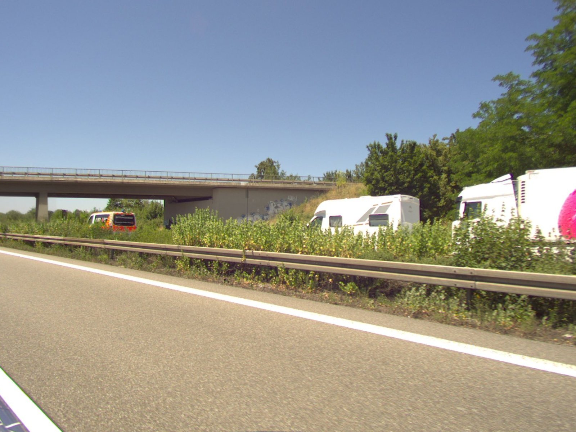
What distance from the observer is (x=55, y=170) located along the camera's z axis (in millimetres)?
38463

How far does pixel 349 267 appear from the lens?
6752 mm

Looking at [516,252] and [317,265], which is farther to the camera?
[317,265]

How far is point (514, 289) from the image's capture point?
5.09 metres

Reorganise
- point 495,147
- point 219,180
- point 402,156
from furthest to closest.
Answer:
point 219,180, point 402,156, point 495,147

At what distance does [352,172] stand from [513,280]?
58.3 metres

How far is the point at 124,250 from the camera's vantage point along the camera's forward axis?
1179 cm

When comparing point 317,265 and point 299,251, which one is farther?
point 299,251

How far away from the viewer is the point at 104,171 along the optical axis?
39.5m

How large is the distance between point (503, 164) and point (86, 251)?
85.1 feet

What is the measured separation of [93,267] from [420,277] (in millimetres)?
9825

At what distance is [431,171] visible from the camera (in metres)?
40.2

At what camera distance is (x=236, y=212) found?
140 ft

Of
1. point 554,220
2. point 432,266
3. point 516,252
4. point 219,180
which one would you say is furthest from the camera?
point 219,180

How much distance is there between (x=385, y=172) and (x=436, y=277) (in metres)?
31.9

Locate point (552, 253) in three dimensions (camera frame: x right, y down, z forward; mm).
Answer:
(4161, 578, 5905)

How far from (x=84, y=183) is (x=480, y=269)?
4221 centimetres

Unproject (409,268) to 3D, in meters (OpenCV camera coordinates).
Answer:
(1.95, 0.83, 5.94)

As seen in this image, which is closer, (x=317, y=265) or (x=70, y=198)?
(x=317, y=265)

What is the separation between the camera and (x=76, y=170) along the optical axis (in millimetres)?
38955

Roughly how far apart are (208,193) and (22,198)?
25.0 metres

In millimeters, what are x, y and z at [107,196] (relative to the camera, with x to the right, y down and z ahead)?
(-24105, -2609, 46614)

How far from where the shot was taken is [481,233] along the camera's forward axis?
19.6ft
